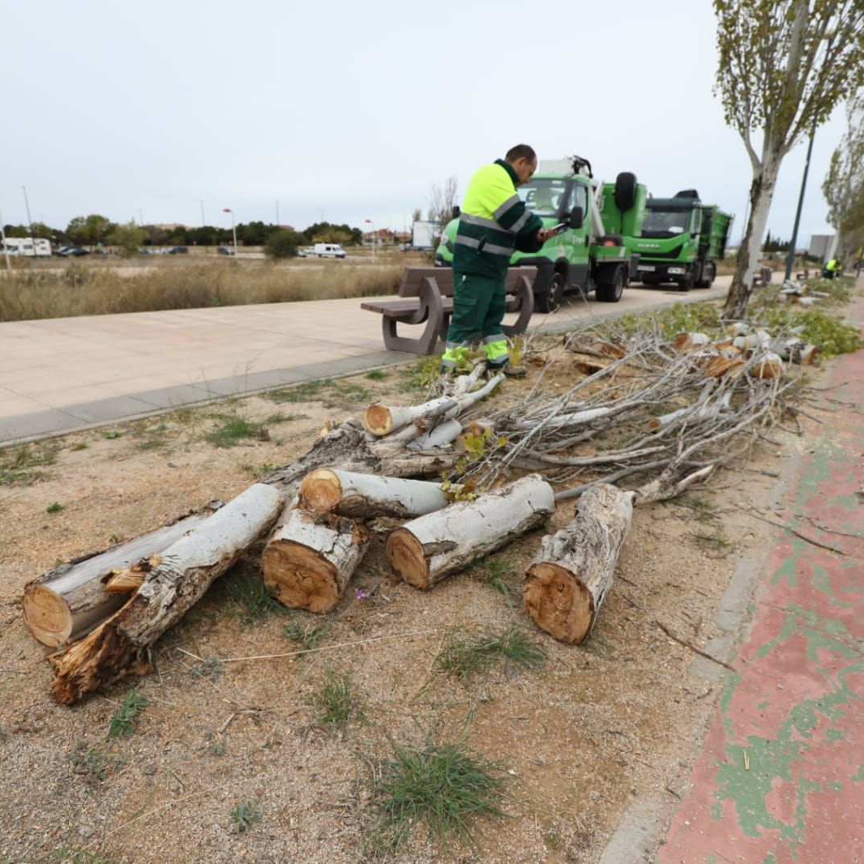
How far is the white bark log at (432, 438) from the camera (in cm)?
398.6
